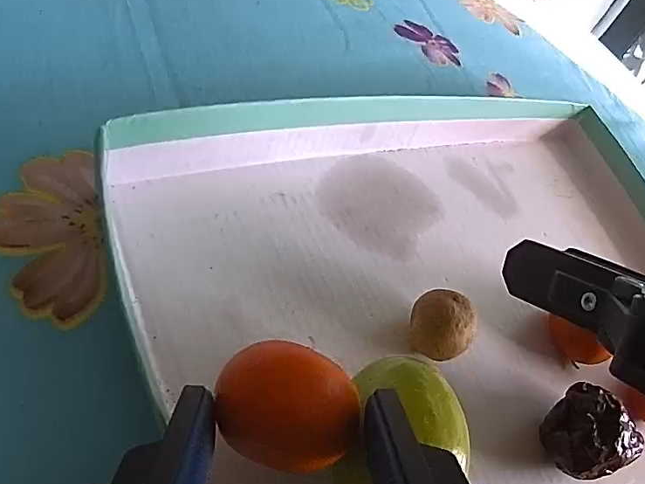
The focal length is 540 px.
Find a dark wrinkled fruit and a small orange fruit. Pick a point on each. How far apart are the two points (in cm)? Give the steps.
Dark wrinkled fruit: at (587, 435), depth ~ 15.7 cm
Small orange fruit: at (286, 403), depth ~ 11.3 cm
Offset across the image ~ 10.9 cm
Depth offset = 15.7 - 11.3 = 4.4 cm
Total distance = sqrt(offset across the image**2 + depth offset**2) = sqrt(10.9**2 + 4.4**2) = 11.8 cm
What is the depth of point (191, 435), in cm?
9.9
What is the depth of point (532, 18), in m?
0.43
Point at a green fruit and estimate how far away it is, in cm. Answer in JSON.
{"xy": [428, 399], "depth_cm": 13.7}
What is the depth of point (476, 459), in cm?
17.1
